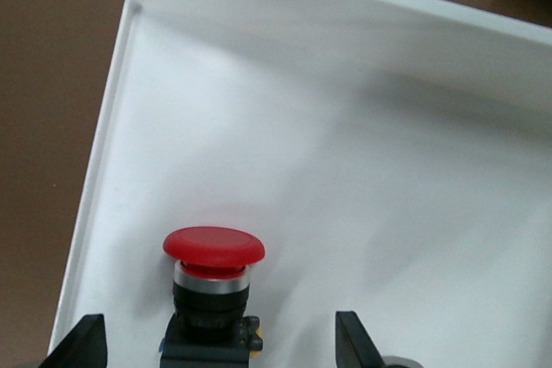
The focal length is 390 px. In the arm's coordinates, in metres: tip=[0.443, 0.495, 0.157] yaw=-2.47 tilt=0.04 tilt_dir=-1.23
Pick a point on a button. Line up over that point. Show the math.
Button: at (211, 317)
Where the gripper would land: (220, 319)
Gap right in the image: about -0.002 m
Gap up in the image: about 0.010 m
Image right, in the arm's axes = (cos(yaw), sin(yaw)) = (cos(-2.47), sin(-2.47)) = (-0.783, -0.622)
Image up, in the arm's axes = (-sin(yaw), cos(yaw)) = (0.622, -0.783)
Move = gap right * image right + gap up * image up = -0.002 * (-0.783, -0.622) + 0.010 * (0.622, -0.783) = (0.008, -0.007) m
Target = tip + move = (0.443, 0.495) + (0.008, -0.007) = (0.451, 0.488) m
Length of the move = sqrt(0.008^2 + (-0.007)^2) = 0.011 m
Lined up before the move (within 0.02 m)? 0.011 < 0.02, so yes
